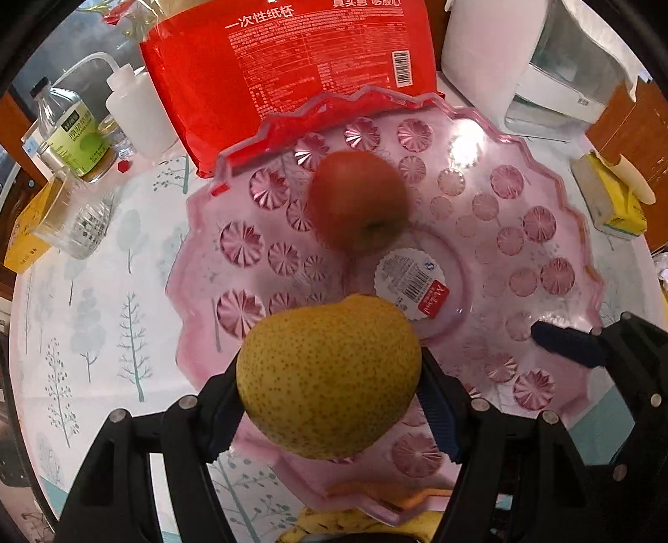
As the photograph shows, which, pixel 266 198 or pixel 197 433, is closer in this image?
pixel 197 433

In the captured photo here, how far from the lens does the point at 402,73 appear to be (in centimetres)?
20.5

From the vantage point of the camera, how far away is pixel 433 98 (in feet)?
0.518

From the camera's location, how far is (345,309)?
8.9cm

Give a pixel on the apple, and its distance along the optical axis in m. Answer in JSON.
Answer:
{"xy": [357, 202], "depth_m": 0.159}

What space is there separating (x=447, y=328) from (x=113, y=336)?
28.2 centimetres

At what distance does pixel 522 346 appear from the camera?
0.152 metres

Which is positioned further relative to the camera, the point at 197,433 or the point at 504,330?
the point at 504,330

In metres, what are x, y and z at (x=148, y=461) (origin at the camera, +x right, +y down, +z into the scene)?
(-0.062, 0.063, 0.054)

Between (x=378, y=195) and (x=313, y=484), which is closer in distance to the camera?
(x=313, y=484)

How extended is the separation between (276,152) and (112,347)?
21.9cm

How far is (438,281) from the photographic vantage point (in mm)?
181

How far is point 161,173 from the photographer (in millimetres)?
236

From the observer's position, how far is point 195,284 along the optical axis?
0.376 ft

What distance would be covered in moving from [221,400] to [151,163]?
0.308 m

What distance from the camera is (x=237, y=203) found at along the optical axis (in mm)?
137

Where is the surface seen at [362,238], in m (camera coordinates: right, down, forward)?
(0.019, -0.022, 0.172)

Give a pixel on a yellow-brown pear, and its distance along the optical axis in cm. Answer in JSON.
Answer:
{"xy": [328, 374], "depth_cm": 7.3}

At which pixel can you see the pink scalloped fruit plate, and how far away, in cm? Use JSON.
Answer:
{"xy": [546, 267], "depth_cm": 15.4}

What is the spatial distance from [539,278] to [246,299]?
0.206 m

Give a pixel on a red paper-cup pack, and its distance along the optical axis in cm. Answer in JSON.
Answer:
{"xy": [289, 71], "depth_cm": 16.4}

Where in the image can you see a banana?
[357,524]
